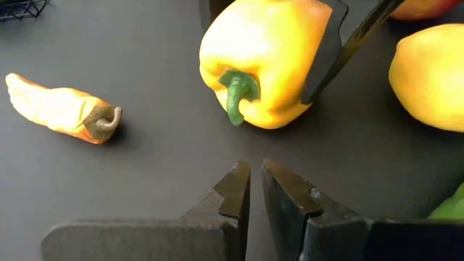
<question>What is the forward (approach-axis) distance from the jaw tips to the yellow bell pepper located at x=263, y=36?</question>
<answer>about 30 mm</answer>
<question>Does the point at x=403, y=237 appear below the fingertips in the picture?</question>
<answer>yes</answer>
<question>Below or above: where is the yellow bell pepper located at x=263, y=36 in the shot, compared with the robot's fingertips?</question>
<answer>above</answer>
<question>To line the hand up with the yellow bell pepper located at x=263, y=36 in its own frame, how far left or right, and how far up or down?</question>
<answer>right by 5 mm, then up by 61 mm</answer>
